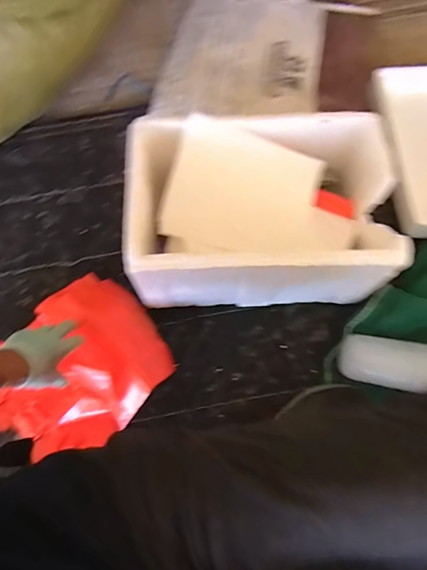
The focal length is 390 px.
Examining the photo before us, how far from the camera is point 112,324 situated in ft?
2.67

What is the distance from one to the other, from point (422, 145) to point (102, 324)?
0.84 meters

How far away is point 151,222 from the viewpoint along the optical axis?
0.72 metres

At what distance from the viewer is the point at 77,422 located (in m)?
0.76

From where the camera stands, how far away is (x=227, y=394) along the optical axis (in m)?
0.81

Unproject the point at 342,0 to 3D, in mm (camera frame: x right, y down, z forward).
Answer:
(361, -794, 1106)

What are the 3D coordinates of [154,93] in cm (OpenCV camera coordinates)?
(-15.4, -50.2, 103.9)

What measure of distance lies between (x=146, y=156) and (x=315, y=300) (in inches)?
17.60

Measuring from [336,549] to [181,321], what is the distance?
1.849ft

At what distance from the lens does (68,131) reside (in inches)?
41.54

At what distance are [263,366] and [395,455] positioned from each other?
1.697 ft

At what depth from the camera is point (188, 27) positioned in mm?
1054

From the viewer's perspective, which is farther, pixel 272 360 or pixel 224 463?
pixel 272 360

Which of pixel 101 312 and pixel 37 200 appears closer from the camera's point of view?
pixel 101 312

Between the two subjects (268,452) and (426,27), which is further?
(426,27)

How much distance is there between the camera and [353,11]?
1077 millimetres

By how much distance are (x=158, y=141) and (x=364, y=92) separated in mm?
612

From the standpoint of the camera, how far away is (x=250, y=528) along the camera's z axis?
336 mm

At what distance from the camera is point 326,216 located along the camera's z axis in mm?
782

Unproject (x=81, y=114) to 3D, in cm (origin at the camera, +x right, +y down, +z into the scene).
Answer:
(-36.9, -47.6, 110.1)

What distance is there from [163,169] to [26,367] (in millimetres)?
409

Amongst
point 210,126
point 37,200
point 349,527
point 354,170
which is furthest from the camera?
point 37,200

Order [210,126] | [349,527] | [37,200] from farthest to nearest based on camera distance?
[37,200] → [210,126] → [349,527]
